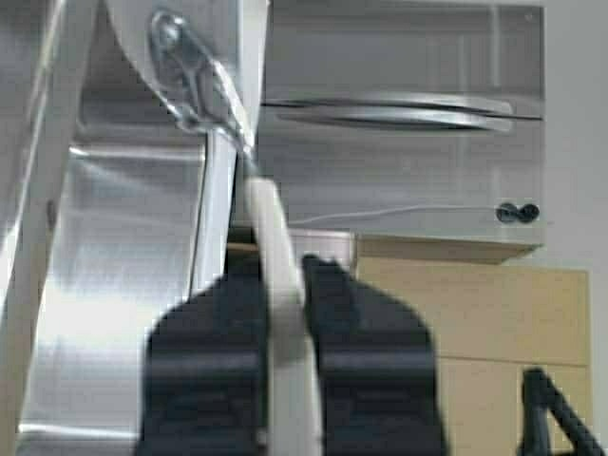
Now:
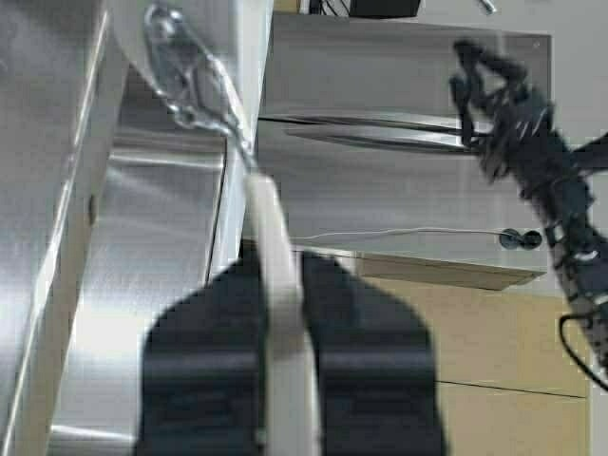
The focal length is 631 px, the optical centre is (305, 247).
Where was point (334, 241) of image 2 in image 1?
[331, 224]
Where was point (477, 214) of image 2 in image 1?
[473, 190]
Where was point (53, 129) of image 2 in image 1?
[8, 131]
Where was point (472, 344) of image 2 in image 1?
[474, 320]
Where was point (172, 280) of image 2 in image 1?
[158, 272]
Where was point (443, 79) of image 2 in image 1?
[437, 55]
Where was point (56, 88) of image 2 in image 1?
[9, 90]
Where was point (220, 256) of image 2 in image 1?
[205, 248]
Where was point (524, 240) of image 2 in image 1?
[522, 214]
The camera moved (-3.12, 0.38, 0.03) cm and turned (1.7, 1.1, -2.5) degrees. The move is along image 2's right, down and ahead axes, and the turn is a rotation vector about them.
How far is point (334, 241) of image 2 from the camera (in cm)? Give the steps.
Match in image 1: (331, 224)
Lens distortion: small
Corrected for the turn = (331, 224) rotated by (-1.7, -1.1, 2.5) degrees = (319, 244)
Shift in x = 319 - 334 = -15 px
Pixels from centre = 319 - 305 = 14 px
Depth = (focal length × move right - pixels from centre × move ahead) / shift = (631 × (-3.12) - 14 × 0.03) / (-15) = (-1968.72 - 0.42) / (-15) = -1969.14 / (-15) = 131.3 cm
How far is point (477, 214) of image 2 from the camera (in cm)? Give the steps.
Match in image 1: (473, 190)
Lens distortion: small
Corrected for the turn = (473, 190) rotated by (-1.7, -1.1, 2.5) degrees = (462, 216)
Shift in x = 462 - 477 = -15 px
Pixels from centre = 462 - 305 = 157 px
Depth = (focal length × move right - pixels from centre × move ahead) / shift = (631 × (-3.12) - 157 × 0.03) / (-15) = (-1968.72 - 4.71) / (-15) = -1973.43 / (-15) = 131.6 cm
